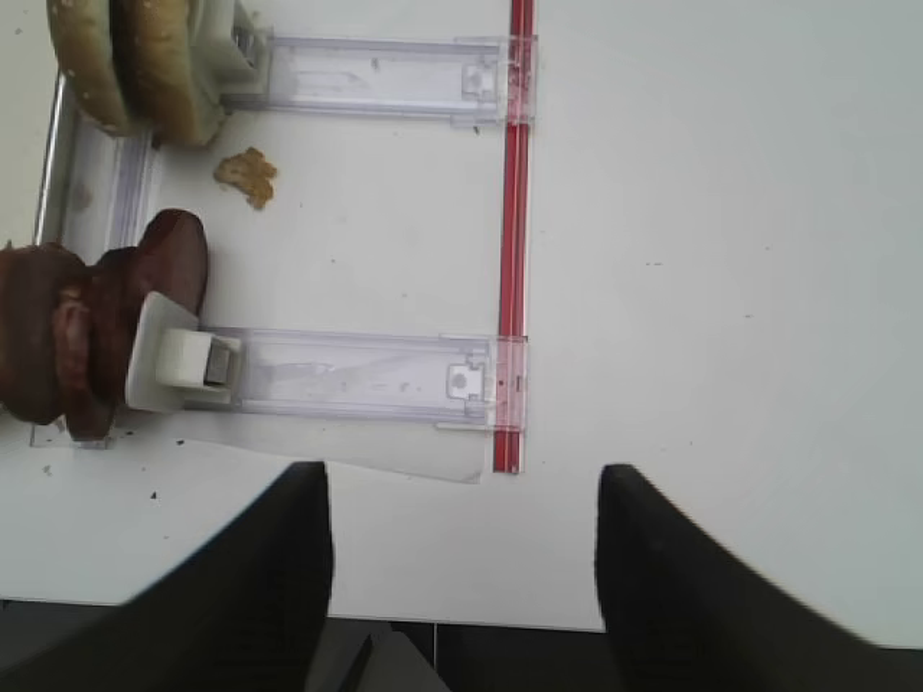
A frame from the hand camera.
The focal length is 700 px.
Q: In which lateral direction, left or right, does the red strip near [508, 443] sit relative to the gripper?
A: Right.
Q: find the forward offset of the red strip near [508, 443] from the fingertips along the tool axis
[metres]
A: 0.145 m.
